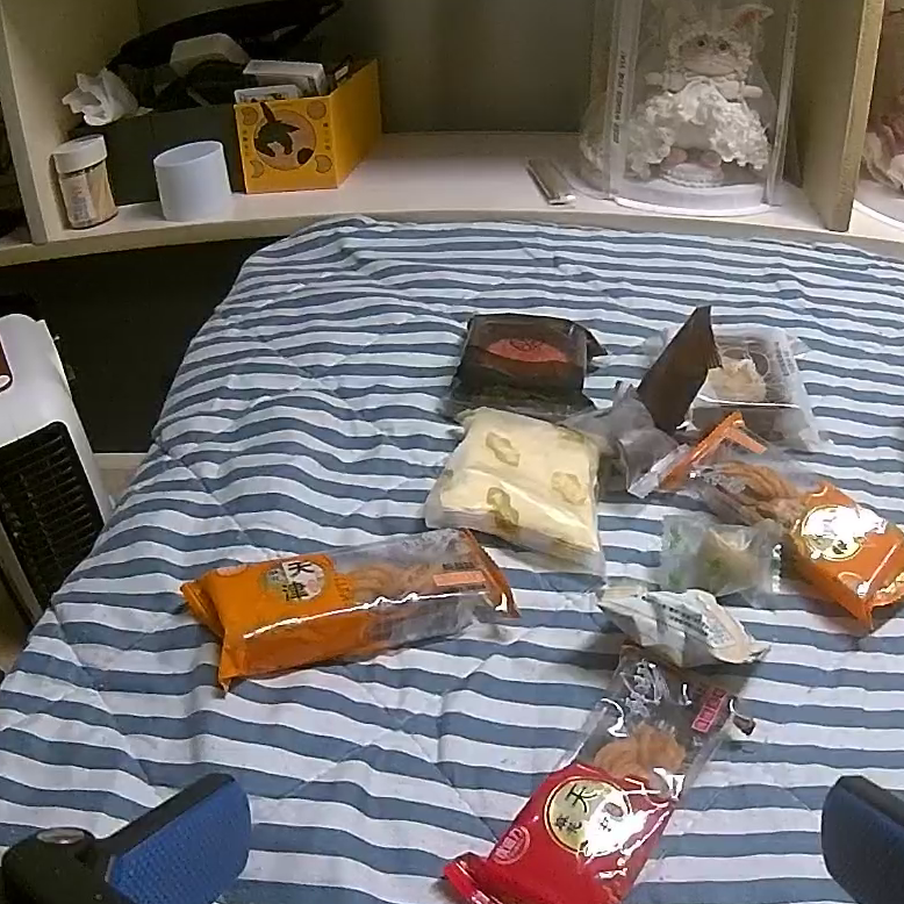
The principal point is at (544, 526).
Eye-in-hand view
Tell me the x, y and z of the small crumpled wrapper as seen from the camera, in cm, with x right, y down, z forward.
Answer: (5.8, 1.6, 33.7)
